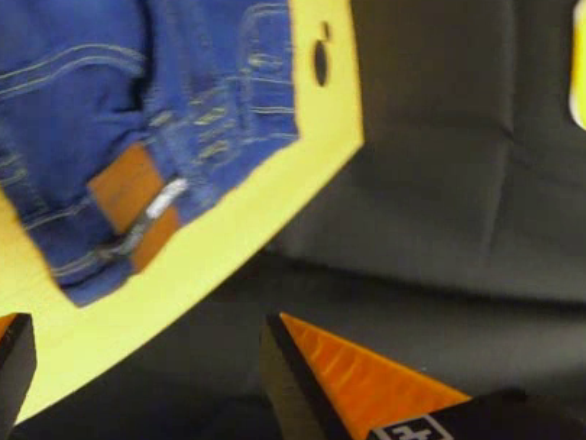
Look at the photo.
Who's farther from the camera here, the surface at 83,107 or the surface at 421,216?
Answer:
surface at 421,216
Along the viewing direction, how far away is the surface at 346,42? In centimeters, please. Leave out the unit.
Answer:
56.5
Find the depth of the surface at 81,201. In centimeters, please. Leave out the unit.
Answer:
19.1
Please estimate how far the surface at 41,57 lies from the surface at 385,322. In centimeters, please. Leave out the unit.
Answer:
66.8
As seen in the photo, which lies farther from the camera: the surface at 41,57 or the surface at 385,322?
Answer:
surface at 385,322
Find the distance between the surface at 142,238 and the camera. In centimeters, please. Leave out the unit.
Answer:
21.7
